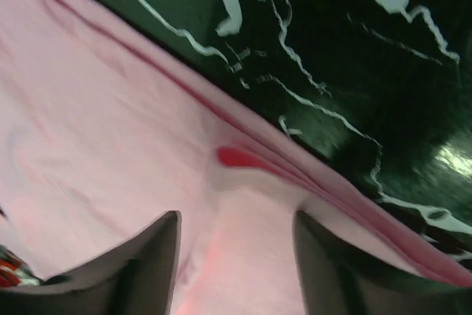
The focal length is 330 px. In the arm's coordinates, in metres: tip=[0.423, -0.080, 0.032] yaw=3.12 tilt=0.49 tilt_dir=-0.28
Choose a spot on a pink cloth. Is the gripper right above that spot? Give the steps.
Pink cloth: at (98, 134)
Where the gripper would land: (255, 189)
Offset right in the image ≈ -0.103 m
Offset up in the image ≈ 0.002 m
Image right, in the arm's axes = (cos(yaw), sin(yaw)) = (cos(3.12), sin(3.12)) = (-1.000, 0.022)
Image up, in the arm's axes = (-sin(yaw), cos(yaw)) = (-0.022, -1.000)
Move = offset right * image right + offset up * image up = -0.103 * (-1.000, 0.022) + 0.002 * (-0.022, -1.000) = (0.103, -0.004) m
New position = tip + move = (0.423, -0.080) + (0.103, -0.004) = (0.526, -0.084) m
Distance to move = sqrt(0.103^2 + (-0.004)^2) = 0.103 m
Lined up (within 0.02 m)? 0.103 >= 0.02, so no
